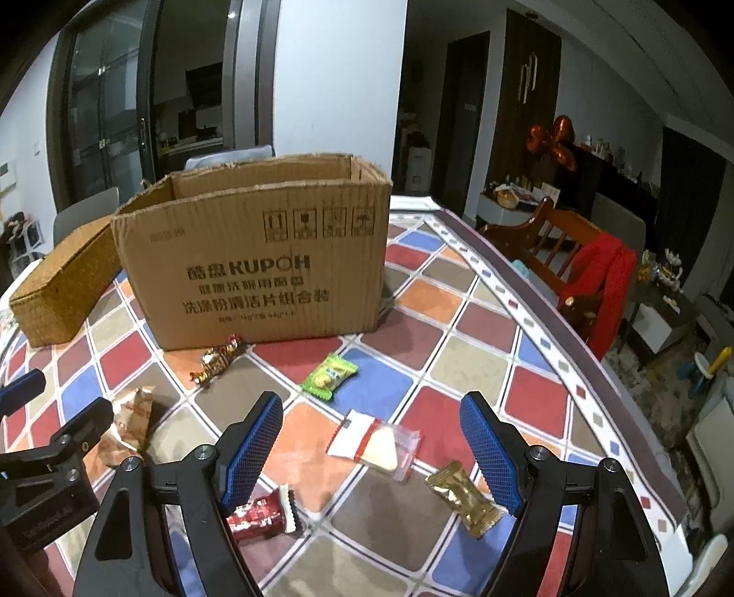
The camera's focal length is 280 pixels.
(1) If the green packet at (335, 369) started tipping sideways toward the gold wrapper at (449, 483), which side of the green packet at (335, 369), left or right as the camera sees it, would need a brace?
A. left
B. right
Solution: B. right
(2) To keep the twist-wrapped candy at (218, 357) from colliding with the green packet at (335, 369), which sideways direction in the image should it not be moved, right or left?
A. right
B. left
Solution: A. right
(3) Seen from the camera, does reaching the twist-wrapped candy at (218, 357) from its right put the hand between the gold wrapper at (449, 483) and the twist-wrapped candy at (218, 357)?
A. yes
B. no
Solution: A. yes
